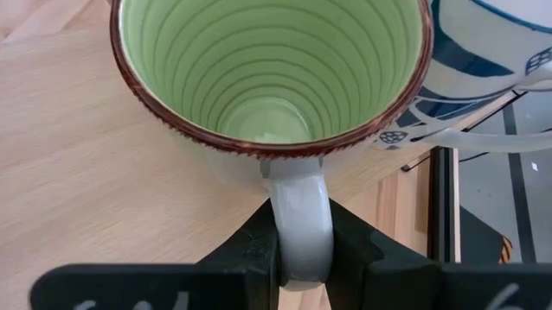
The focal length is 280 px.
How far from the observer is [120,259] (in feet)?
0.440

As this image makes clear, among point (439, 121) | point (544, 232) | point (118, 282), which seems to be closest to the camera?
point (118, 282)

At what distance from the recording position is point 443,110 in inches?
5.31

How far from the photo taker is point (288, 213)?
0.248 ft

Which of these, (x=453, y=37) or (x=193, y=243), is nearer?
(x=453, y=37)

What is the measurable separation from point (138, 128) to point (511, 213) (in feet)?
5.917

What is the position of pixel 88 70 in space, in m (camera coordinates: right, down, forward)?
(-0.121, -0.055, 0.178)

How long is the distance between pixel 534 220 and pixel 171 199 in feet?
6.176

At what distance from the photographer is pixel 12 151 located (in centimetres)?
14.6

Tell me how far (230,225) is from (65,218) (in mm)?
82

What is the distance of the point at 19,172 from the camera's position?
0.142 m

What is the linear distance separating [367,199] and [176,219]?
254 mm

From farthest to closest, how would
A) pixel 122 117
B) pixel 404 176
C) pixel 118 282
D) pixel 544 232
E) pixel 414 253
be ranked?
pixel 544 232, pixel 404 176, pixel 122 117, pixel 414 253, pixel 118 282

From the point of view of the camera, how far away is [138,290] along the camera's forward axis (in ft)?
0.114

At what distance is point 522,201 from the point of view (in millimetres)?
1452

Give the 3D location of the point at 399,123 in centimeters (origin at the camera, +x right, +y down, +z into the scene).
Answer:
(6.7, -1.7, 15.4)

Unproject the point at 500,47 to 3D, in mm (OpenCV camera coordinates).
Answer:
(81, -39, 101)

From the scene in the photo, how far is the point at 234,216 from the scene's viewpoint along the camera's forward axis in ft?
0.503

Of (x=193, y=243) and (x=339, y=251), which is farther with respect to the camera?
(x=193, y=243)

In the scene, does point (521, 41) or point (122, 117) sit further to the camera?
point (122, 117)

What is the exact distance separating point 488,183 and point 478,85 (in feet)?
5.576

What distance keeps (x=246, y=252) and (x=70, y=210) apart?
0.124 m

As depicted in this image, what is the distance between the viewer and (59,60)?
0.177 meters
